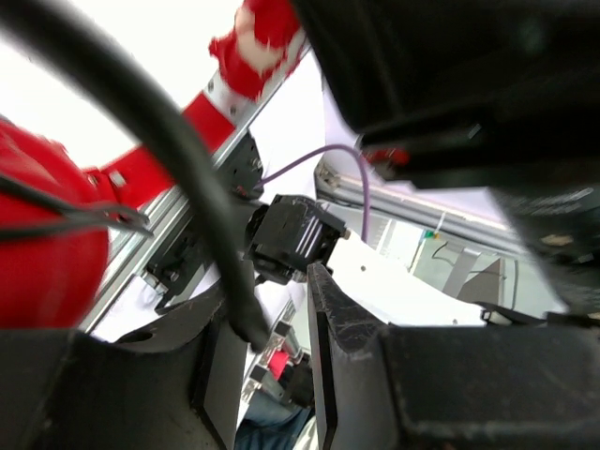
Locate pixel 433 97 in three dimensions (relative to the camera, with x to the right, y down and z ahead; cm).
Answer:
(4.2, -3.9, 10.9)

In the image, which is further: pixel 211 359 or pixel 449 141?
pixel 449 141

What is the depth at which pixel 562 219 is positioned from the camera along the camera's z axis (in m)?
0.119

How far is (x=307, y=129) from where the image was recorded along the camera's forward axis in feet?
1.977

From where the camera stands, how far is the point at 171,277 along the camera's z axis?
0.132 m

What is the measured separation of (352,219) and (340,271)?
0.414m

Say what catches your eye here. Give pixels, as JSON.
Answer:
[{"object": "black cord", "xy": [188, 169]}, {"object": "red ear cup", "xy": [47, 254]}]

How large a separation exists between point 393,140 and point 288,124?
0.430 meters

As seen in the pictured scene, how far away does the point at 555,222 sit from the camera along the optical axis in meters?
0.122

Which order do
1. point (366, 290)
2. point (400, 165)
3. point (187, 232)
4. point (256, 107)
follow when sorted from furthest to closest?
point (187, 232)
point (366, 290)
point (256, 107)
point (400, 165)

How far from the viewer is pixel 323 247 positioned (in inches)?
14.26

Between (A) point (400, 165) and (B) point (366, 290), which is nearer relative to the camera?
(A) point (400, 165)

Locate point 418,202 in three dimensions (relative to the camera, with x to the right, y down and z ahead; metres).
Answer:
(0.233, -0.049, 0.680)

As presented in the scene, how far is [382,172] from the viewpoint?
137 mm

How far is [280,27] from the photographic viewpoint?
129 millimetres

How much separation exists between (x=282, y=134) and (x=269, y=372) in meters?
0.546

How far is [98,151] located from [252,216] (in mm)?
163

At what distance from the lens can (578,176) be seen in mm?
90
